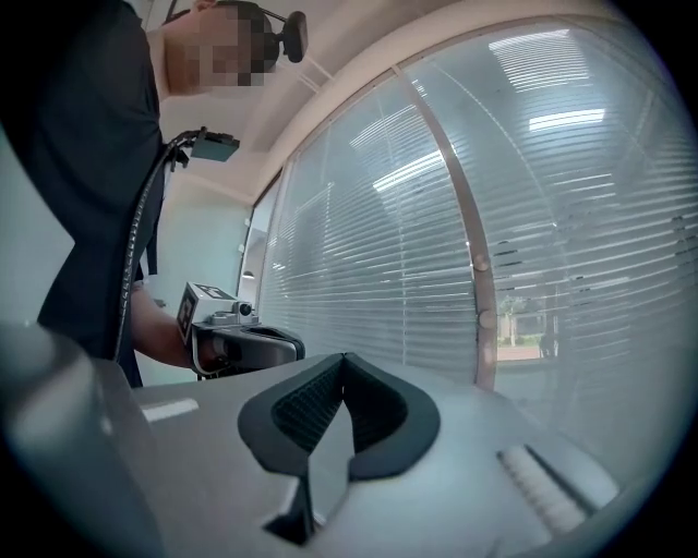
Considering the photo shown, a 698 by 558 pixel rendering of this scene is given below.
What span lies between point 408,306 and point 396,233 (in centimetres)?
19.2

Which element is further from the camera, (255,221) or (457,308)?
(255,221)

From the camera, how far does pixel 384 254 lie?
1.426ft

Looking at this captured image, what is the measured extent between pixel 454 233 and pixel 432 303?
0.156 m

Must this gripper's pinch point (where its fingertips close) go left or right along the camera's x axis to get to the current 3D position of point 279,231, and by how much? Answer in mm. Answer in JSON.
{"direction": "left", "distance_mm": 428}

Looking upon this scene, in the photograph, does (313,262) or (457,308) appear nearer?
(457,308)

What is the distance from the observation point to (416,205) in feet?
1.278

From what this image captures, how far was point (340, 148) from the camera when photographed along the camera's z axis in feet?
2.359

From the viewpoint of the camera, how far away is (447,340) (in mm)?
280

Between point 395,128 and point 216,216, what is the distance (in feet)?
6.782

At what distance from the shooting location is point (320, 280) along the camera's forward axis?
61.1 centimetres

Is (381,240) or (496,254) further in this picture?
(381,240)

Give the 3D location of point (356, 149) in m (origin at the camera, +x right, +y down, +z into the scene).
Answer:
(0.040, -0.552, 0.628)

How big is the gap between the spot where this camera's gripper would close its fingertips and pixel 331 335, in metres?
0.433

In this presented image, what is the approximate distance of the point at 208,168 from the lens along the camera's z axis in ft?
5.405

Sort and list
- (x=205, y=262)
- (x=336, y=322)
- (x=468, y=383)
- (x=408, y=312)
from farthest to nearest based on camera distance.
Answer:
1. (x=205, y=262)
2. (x=336, y=322)
3. (x=408, y=312)
4. (x=468, y=383)

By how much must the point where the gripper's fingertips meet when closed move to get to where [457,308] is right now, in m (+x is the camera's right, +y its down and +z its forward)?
(0.220, 0.015, 0.174)

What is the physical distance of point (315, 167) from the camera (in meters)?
0.862

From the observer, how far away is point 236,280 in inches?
65.43

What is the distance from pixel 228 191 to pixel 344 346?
7.732 feet

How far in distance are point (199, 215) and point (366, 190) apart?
2.039m

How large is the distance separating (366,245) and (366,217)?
3.88 inches

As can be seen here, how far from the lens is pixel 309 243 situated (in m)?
0.718

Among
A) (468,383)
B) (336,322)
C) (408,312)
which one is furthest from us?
(336,322)

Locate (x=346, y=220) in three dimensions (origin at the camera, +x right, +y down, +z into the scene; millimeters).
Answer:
(-3, -192, 575)

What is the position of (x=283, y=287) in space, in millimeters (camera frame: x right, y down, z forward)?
(-329, 67, 811)

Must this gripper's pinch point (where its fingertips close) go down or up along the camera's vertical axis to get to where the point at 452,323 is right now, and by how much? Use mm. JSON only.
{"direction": "down", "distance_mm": 43}
